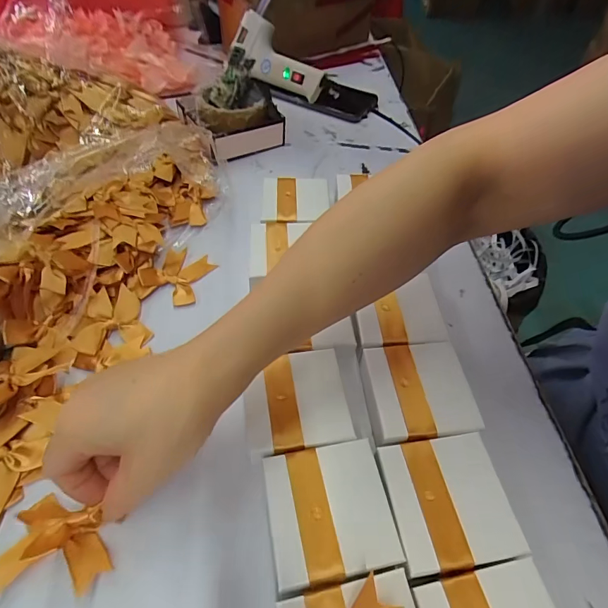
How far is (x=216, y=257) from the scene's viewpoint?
0.383 meters

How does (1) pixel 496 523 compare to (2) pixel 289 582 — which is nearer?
(2) pixel 289 582

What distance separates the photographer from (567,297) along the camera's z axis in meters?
1.162

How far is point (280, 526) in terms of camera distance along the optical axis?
228mm

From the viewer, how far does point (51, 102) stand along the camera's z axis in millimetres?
400

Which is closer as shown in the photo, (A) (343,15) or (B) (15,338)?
(B) (15,338)

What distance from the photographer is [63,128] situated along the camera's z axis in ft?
1.307

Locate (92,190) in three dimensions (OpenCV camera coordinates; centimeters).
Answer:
(-20.9, -11.3, 39.3)

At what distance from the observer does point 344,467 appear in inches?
9.80

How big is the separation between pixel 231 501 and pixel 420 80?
1210mm

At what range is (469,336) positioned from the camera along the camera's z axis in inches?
13.65

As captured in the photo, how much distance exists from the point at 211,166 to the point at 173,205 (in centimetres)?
6.7

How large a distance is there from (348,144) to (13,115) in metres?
0.362

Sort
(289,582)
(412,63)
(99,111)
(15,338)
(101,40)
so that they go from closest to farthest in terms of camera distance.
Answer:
(289,582) < (15,338) < (99,111) < (101,40) < (412,63)

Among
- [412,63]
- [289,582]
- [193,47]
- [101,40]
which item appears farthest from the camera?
[412,63]

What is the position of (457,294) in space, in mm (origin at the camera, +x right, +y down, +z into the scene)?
(144, -9, 372)

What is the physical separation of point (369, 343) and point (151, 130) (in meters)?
0.326

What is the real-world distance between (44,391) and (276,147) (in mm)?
372

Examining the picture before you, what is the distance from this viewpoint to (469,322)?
35.5cm

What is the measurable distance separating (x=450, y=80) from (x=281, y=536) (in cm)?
127.3

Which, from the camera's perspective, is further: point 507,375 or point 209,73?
point 209,73

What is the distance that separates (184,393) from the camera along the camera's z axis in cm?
19.9

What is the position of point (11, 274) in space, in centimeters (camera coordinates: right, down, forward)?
(-21.0, -2.2, 28.5)
